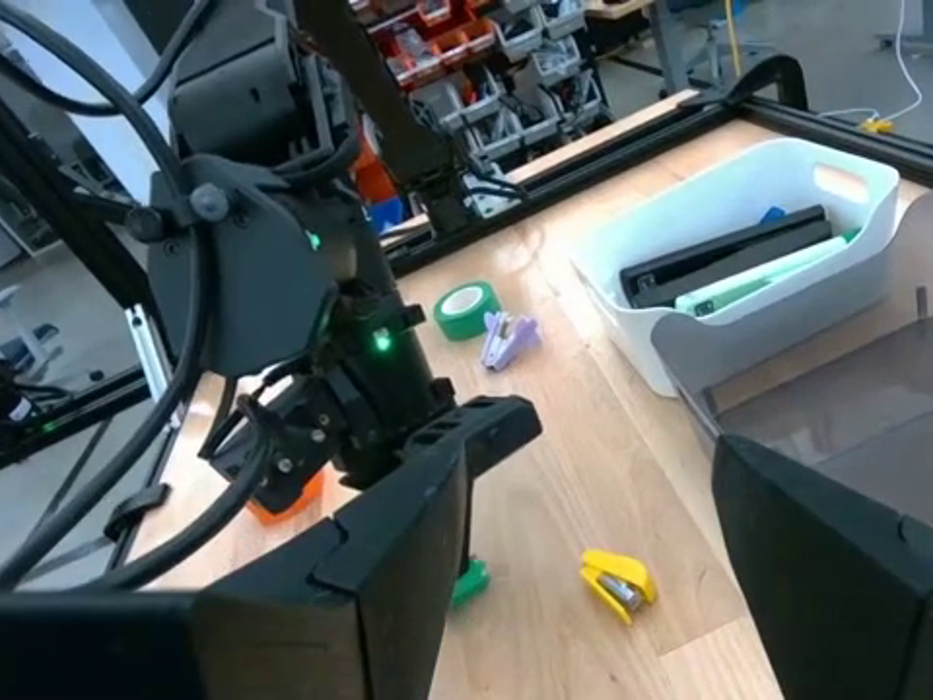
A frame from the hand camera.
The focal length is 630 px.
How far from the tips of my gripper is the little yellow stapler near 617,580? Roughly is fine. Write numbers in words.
Twenty-three centimetres
